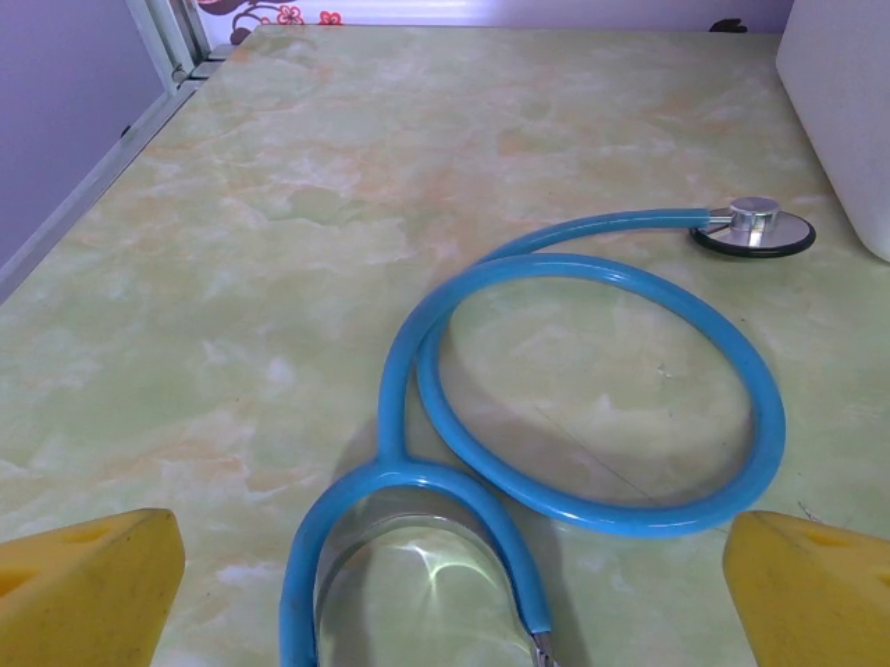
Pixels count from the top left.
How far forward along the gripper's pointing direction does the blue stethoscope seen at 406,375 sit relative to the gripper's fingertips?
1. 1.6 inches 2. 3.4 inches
2.
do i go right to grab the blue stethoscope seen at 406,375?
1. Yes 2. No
2.
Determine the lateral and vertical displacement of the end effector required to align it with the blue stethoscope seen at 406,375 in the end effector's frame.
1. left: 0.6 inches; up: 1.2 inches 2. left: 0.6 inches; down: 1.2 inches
2.
